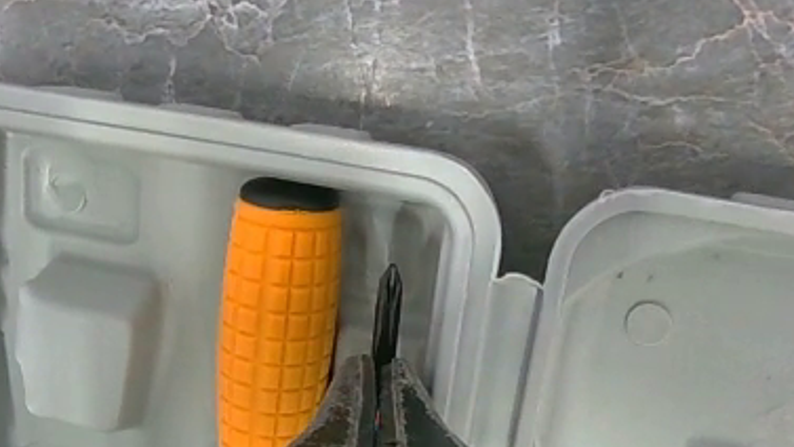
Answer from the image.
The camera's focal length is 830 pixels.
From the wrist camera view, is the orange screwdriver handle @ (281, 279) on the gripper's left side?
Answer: Yes.
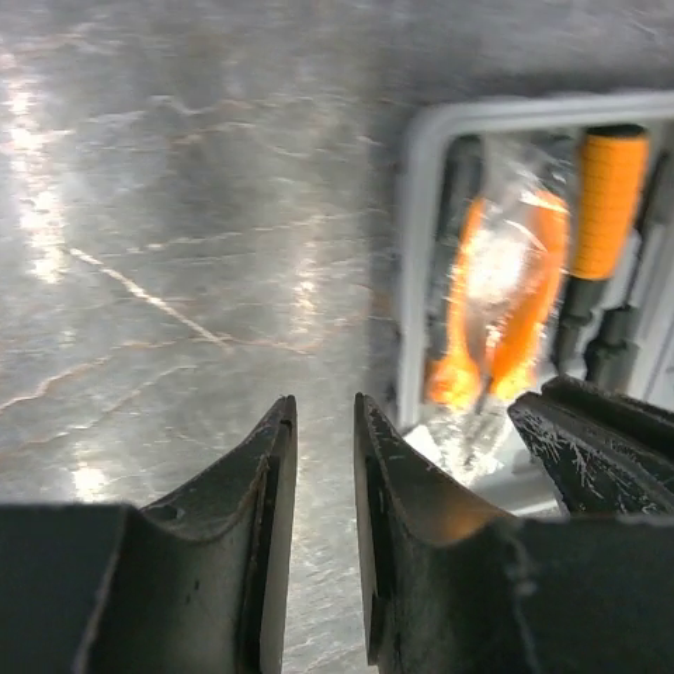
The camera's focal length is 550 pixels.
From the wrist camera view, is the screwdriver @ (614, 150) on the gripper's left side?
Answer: No.
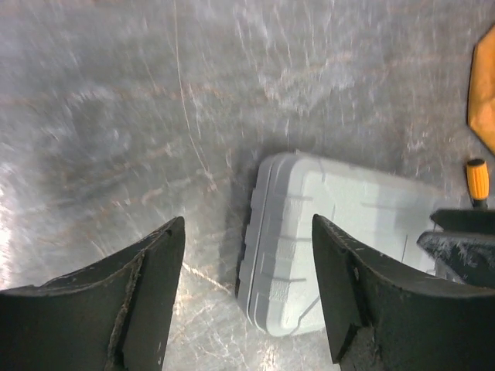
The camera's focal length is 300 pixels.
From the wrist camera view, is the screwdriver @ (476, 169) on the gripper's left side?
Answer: No.
